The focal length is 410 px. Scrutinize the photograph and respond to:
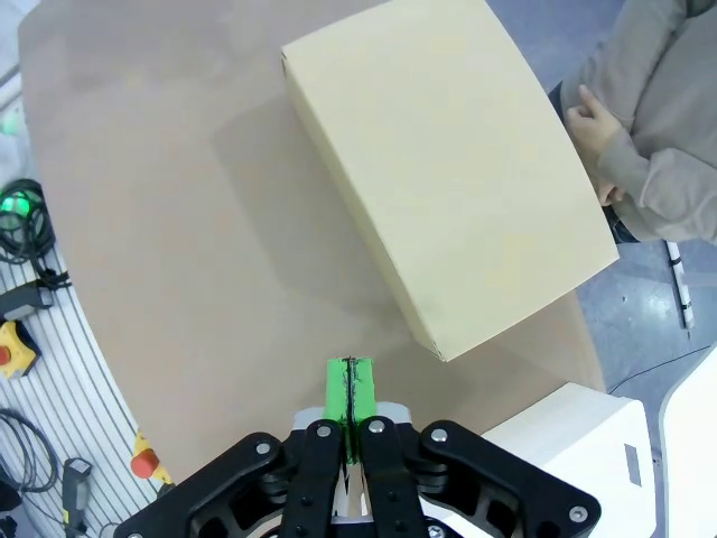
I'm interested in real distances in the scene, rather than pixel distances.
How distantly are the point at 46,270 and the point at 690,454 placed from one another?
3.923 ft

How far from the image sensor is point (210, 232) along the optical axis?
45.5 cm

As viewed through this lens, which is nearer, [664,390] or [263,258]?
[263,258]

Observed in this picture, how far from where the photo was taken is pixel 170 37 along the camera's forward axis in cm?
44.5

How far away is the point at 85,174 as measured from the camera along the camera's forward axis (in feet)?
1.449

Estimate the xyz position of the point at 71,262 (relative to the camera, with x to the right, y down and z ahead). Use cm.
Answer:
(-38.1, -1.9, 44.2)

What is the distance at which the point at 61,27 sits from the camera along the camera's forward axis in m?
0.430

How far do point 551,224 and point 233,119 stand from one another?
37.8 centimetres

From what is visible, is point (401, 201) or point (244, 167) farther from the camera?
point (244, 167)

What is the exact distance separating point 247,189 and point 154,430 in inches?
12.91

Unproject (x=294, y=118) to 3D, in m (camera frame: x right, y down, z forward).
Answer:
(-0.078, -0.191, 0.459)

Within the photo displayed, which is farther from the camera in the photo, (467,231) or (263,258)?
(263,258)

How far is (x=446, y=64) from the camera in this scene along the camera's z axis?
1.118 feet

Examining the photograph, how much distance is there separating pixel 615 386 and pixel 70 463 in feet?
5.871

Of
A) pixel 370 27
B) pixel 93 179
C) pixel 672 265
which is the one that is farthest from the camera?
pixel 672 265

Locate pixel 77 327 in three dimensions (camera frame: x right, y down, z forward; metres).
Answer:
(-0.481, 0.086, 0.574)

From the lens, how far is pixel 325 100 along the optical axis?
13.42 inches

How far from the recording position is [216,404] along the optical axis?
1.500 ft

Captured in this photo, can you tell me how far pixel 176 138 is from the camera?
0.450m

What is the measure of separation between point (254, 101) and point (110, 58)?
0.244 metres

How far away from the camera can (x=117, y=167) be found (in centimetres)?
44.5

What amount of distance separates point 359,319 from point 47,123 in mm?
528

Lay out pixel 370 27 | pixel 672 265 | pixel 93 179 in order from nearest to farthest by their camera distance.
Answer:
pixel 370 27, pixel 93 179, pixel 672 265
